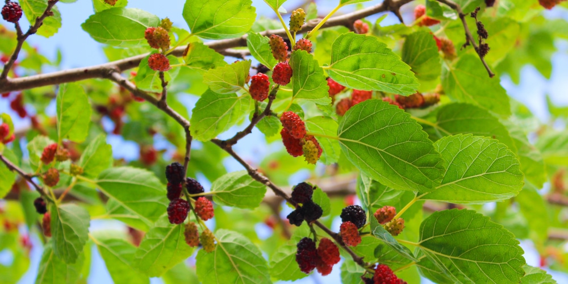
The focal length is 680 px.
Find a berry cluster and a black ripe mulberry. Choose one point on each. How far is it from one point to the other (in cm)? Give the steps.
Berry cluster: at (317, 255), depth ≈ 40.9 cm
Black ripe mulberry: at (307, 255), depth ≈ 40.7 cm
Difference across the image ≈ 0.6 cm
Depth difference = 40.9 - 40.7 = 0.2 cm
Distance = √(difference across the image² + depth difference²) = √(0.6² + 0.2²) = 0.6 cm
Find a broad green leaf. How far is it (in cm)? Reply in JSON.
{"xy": [389, 147], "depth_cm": 37.1}
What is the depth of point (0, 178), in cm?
48.3
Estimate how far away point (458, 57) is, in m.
0.522
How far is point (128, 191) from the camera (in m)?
0.492
